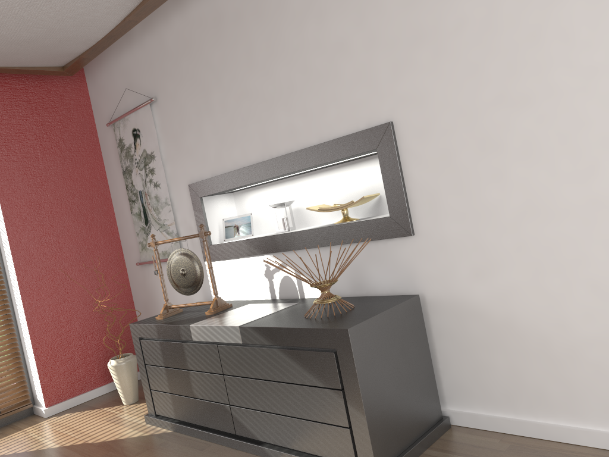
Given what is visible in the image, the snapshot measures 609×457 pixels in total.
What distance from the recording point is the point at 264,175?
9.55ft

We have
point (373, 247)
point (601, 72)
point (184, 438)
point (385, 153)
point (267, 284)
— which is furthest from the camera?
point (267, 284)

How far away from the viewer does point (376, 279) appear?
2526mm

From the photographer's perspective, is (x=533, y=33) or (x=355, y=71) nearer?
(x=533, y=33)

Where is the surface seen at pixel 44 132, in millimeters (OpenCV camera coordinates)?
(-1919, -708, 3890)

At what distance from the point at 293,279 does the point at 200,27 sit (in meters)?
1.58

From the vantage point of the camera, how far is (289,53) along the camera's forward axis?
266 cm

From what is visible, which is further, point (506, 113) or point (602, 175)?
point (506, 113)

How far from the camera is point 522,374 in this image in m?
2.10

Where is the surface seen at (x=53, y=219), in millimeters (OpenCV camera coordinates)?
(-1838, -63, 3866)

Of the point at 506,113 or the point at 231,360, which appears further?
the point at 231,360

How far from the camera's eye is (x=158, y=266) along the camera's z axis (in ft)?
10.2

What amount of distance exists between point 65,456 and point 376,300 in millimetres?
1954

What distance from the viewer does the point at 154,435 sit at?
2927 mm

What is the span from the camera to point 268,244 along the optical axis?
2982mm

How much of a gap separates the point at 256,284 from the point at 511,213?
5.26ft

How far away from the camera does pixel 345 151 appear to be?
98.5 inches

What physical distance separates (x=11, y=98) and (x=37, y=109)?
0.18 meters

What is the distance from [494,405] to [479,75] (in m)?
1.35

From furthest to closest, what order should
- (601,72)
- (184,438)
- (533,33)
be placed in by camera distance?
(184,438)
(533,33)
(601,72)

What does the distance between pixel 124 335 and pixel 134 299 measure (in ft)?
0.95

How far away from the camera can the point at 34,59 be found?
11.2 ft

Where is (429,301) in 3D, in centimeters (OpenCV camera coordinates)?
(55, 33, 234)
